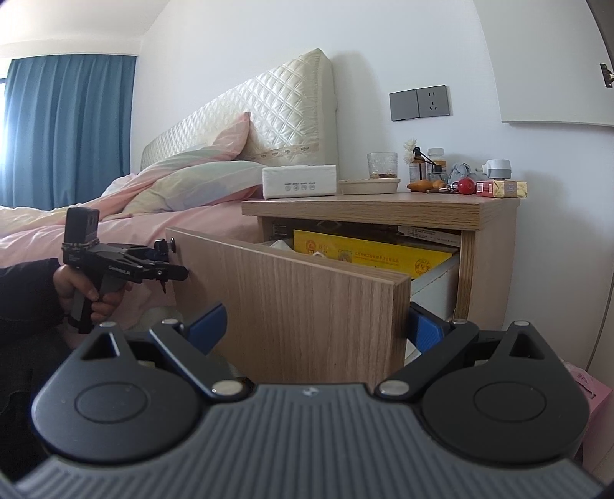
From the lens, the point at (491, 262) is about 12.3 in away.
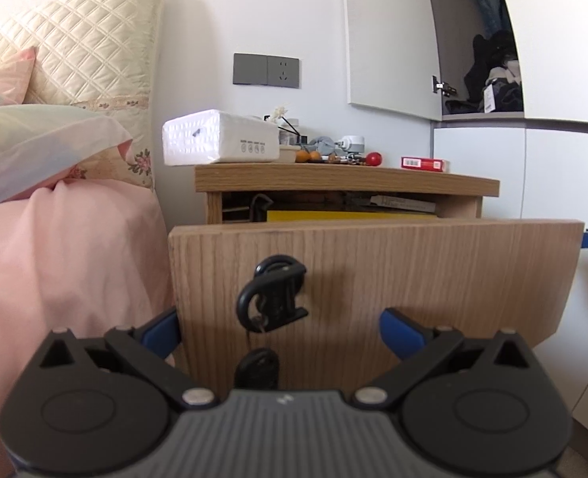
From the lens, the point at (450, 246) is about 5.7 in away.
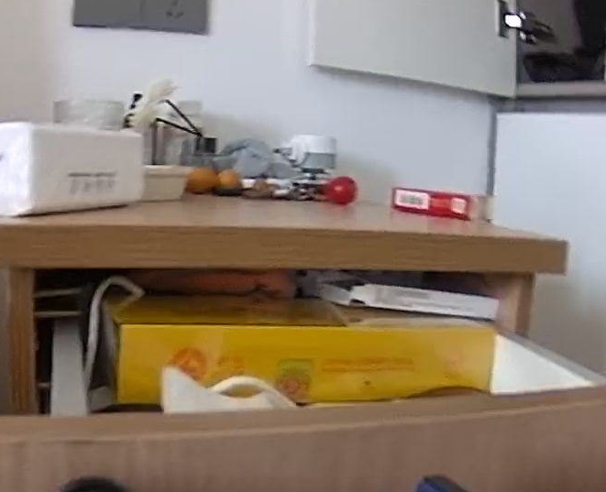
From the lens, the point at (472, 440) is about 8.0 in away.
